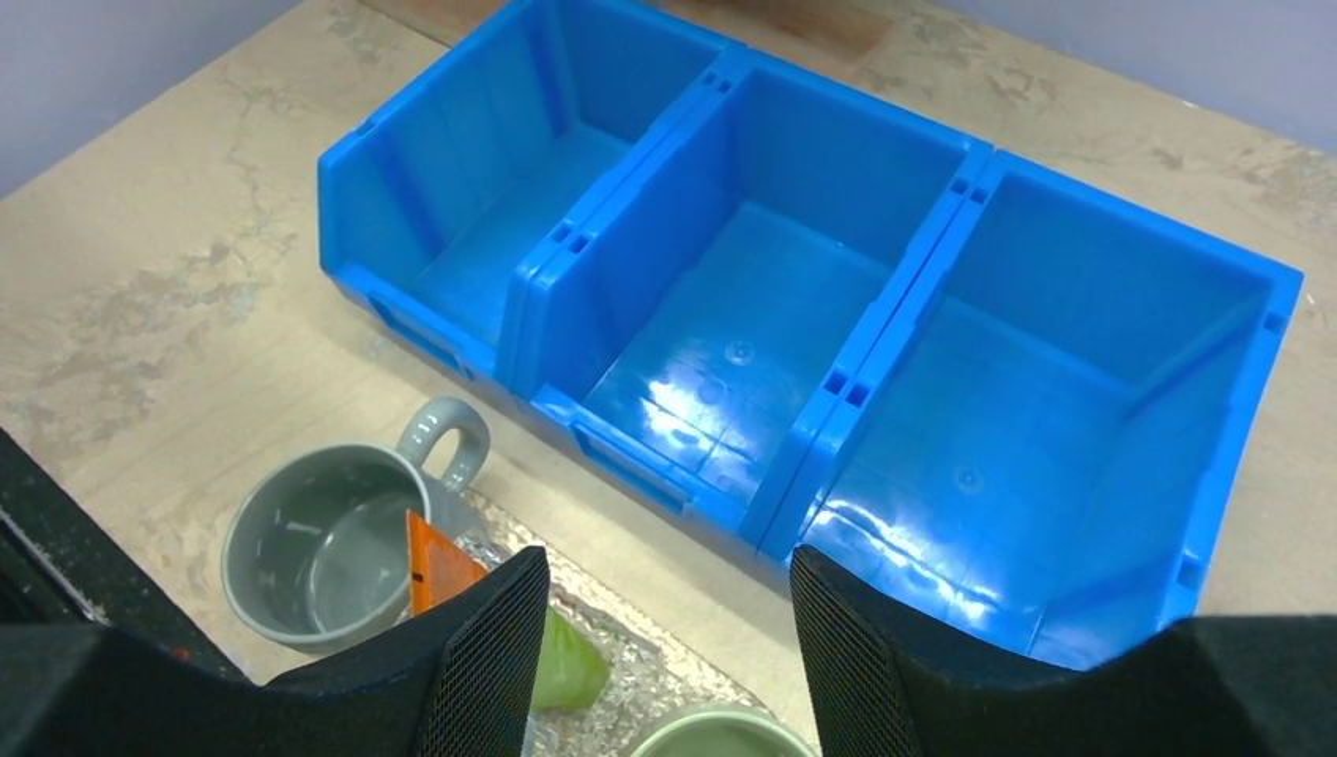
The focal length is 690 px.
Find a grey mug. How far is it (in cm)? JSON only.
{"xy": [317, 535], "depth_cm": 36.2}
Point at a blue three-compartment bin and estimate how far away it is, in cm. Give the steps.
Location: (888, 350)
Opposite edges: (344, 140), (1227, 494)
Span in the image = √((1227 - 344)² + (494 - 140)²) = 951 px
True span ≈ 45.3 cm
Depth = focal length · true span / span in the image = 690 · 45.3 / 951 = 32.9 cm
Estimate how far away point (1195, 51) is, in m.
0.505
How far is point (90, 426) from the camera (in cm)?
42.3
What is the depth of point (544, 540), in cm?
38.1
